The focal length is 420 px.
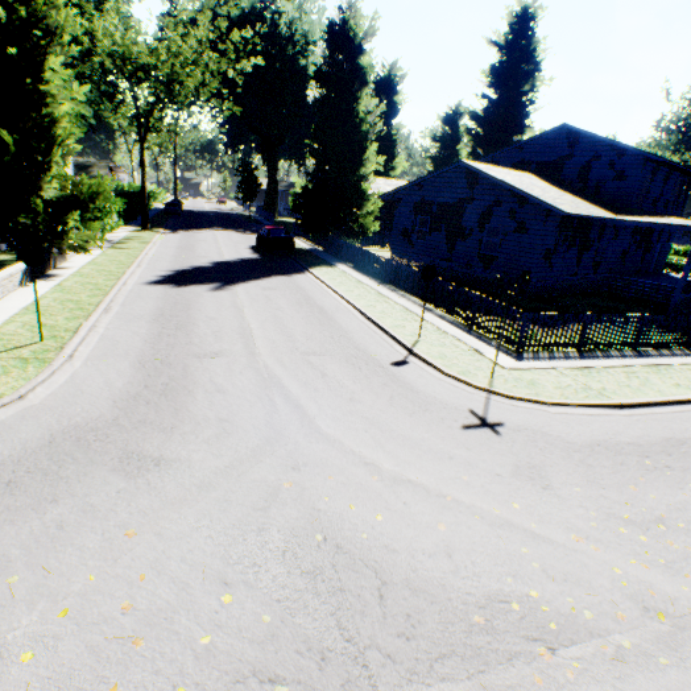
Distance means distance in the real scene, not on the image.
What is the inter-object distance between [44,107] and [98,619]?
60.1 ft

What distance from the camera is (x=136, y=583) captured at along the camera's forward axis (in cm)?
444

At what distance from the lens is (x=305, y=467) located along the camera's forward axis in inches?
262

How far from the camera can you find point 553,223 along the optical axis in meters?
21.5

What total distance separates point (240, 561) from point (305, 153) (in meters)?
61.5

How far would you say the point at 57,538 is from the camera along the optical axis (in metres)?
4.84

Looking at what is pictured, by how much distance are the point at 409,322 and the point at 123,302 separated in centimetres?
996

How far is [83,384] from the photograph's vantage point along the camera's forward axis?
27.4 ft

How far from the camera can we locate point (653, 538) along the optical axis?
6076 mm

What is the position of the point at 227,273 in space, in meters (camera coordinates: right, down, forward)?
(-5.90, -3.59, 20.65)

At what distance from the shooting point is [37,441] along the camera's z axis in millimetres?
6486

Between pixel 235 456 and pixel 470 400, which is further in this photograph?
pixel 470 400

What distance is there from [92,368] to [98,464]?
380 centimetres

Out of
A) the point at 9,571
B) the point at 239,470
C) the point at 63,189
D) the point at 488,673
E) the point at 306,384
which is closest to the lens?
the point at 488,673

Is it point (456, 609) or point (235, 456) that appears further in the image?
point (235, 456)

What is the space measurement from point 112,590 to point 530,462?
6492 mm

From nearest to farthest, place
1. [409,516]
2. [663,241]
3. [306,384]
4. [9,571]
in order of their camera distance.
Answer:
1. [9,571]
2. [409,516]
3. [306,384]
4. [663,241]

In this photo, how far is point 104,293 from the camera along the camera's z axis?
14.6m

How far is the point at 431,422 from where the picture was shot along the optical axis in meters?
8.49

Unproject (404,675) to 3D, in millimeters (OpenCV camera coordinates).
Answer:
(524, 3004, 3948)

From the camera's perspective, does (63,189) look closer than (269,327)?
No

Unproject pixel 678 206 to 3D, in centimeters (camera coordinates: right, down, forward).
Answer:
(2447, -1031, 3177)

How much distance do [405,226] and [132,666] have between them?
88.3 feet
